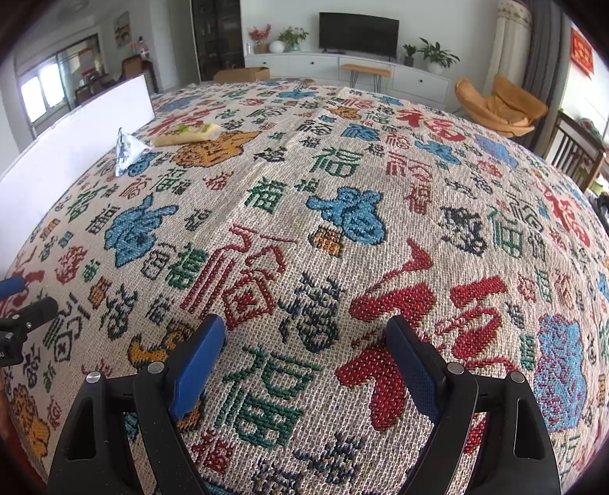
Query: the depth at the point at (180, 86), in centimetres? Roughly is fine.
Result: 295 cm.
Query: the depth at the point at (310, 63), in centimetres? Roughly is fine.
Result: 209 cm.
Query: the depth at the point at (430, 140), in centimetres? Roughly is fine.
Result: 26 cm.
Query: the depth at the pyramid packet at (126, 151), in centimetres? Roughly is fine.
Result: 21 cm.
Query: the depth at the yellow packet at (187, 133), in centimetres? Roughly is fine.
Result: 24 cm.
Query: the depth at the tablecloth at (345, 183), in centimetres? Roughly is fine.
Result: 19 cm.
